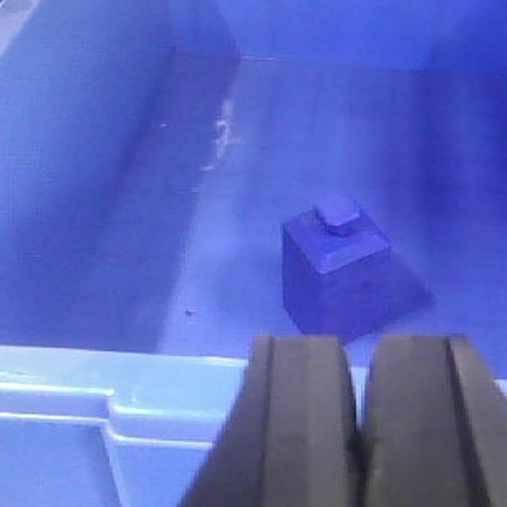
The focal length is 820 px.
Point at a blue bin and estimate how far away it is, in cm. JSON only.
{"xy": [252, 35], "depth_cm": 69.1}
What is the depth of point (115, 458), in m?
0.272
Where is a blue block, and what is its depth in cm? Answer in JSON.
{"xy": [337, 254], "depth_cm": 42.5}
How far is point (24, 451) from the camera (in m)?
0.292
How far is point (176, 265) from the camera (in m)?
0.504
